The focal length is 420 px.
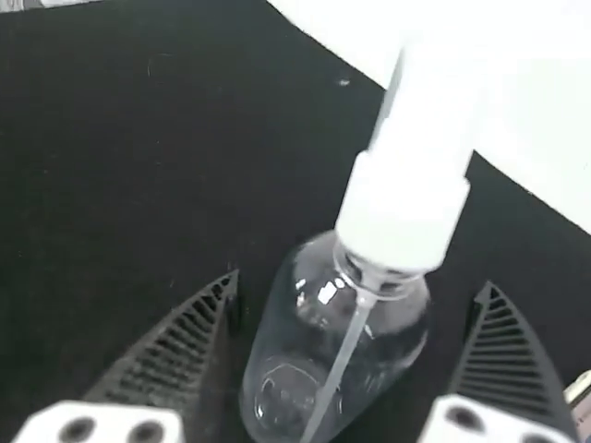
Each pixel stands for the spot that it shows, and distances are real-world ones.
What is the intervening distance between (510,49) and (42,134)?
1.050 ft

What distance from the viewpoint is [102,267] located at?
19.7cm

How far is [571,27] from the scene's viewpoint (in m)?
0.277

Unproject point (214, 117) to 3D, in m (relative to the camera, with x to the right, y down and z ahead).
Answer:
(-0.051, -0.066, 0.284)

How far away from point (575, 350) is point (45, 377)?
254mm

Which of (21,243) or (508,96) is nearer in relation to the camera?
(21,243)

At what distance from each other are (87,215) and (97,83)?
11.4 centimetres

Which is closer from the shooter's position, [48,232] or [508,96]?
[48,232]

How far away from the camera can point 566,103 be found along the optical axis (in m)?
0.296

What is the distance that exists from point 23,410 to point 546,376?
0.560 feet

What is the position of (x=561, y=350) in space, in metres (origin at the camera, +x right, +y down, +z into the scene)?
(0.143, 0.071, 0.222)

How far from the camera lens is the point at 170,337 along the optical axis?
0.097 m

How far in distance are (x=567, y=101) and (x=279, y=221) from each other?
0.226 m

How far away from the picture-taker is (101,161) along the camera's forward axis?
0.785 ft

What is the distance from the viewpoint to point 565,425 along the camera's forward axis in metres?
0.075

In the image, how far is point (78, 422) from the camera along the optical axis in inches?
2.85

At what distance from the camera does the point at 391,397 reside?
189 mm

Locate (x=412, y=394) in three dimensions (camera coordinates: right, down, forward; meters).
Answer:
(0.055, 0.081, 0.192)

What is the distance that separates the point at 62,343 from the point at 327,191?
0.159 meters

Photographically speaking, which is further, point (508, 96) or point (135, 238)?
point (508, 96)

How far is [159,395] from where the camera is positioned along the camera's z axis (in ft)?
0.275
